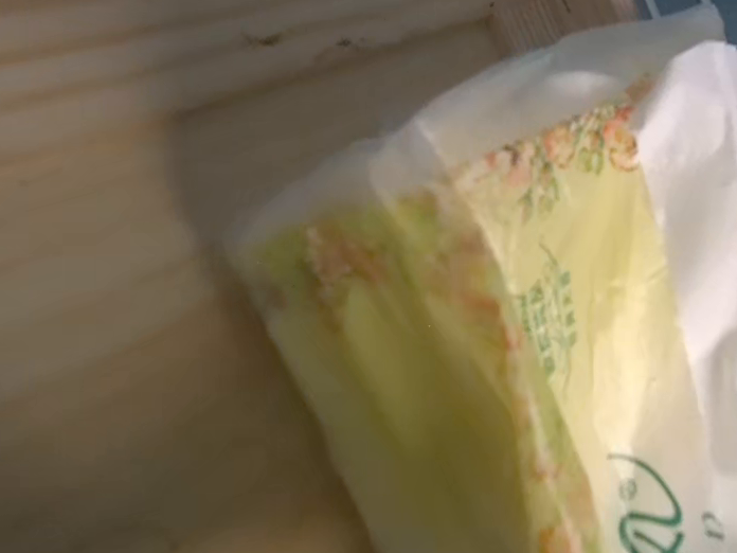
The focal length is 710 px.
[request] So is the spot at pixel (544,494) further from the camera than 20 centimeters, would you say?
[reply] No
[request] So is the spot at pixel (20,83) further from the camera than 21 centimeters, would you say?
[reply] No
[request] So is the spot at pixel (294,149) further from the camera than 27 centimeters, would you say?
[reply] No
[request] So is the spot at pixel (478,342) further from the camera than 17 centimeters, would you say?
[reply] No
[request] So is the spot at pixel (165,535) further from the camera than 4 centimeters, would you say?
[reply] Yes
